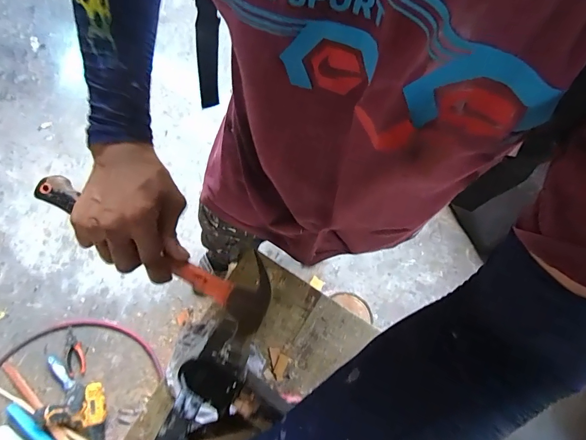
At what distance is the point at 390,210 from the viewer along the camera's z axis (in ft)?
1.219

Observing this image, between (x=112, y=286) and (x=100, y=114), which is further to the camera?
(x=112, y=286)

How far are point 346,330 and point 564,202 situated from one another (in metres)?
0.611

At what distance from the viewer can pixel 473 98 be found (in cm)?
17.7

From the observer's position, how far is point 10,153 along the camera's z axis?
1310mm

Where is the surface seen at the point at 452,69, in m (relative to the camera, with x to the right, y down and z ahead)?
(0.072, -0.068, 0.167)

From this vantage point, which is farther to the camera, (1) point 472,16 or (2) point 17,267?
(2) point 17,267

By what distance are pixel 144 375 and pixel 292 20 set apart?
1272mm

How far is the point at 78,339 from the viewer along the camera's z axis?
1.182 m

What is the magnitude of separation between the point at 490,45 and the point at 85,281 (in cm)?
139.9

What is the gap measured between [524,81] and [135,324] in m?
1.317

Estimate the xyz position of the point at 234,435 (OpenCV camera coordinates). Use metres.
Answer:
(-0.050, 0.181, 0.301)

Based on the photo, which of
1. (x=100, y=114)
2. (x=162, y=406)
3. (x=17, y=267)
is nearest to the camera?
(x=100, y=114)

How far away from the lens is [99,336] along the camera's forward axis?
3.939ft

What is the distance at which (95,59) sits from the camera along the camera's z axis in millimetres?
330

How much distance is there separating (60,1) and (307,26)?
1.782 metres

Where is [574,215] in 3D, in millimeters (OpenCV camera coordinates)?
(124, -2, 166)

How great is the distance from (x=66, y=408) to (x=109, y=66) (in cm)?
122.0

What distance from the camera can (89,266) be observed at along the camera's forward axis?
1.259 m

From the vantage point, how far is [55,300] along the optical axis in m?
1.218

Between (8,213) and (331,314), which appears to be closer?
(331,314)

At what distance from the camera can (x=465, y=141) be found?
0.210 meters

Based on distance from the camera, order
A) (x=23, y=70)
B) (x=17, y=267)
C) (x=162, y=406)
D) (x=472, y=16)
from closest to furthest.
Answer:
(x=472, y=16) < (x=162, y=406) < (x=17, y=267) < (x=23, y=70)
